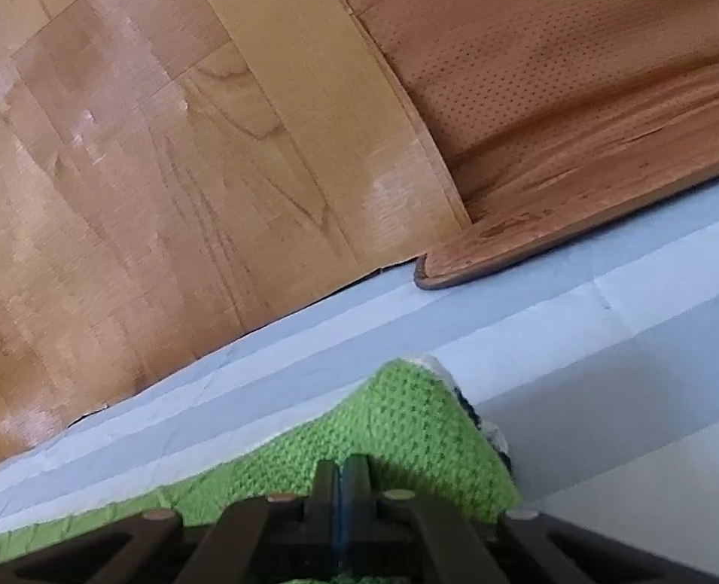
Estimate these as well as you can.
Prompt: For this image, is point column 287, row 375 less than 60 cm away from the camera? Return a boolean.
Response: true

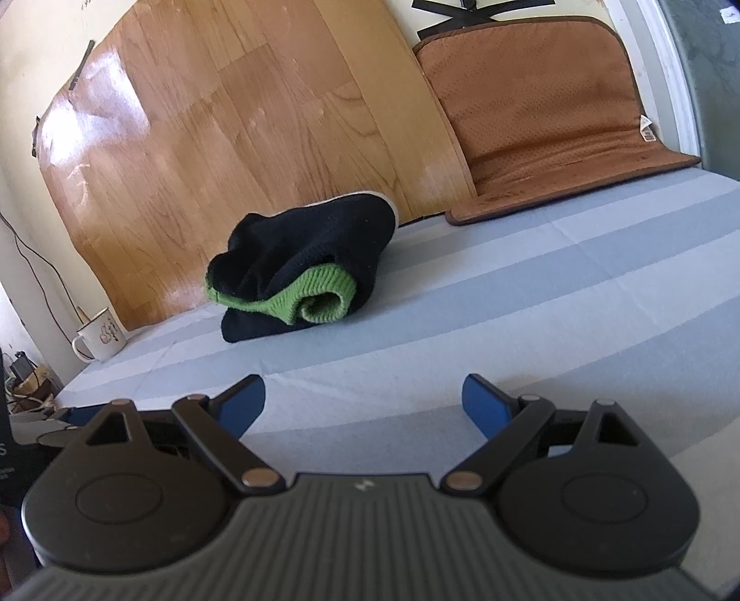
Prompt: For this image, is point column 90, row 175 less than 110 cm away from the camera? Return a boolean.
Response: true

